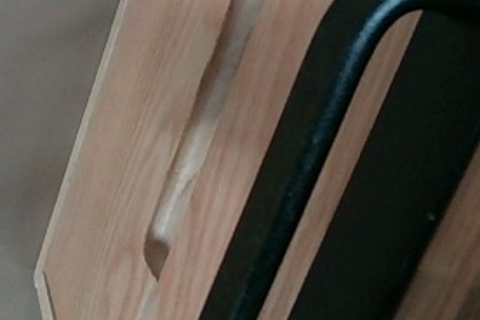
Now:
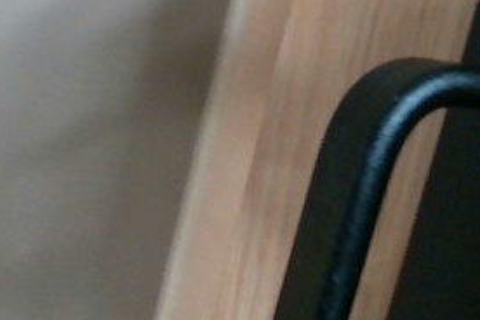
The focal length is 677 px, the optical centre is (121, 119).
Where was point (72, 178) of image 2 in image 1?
out of view
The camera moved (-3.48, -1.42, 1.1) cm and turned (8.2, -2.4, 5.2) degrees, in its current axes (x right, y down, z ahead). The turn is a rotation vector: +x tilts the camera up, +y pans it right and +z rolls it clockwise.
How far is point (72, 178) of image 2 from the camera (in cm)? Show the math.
Match in image 1: out of view, so can't triangulate
Depth by eye ≈ 36.9 cm
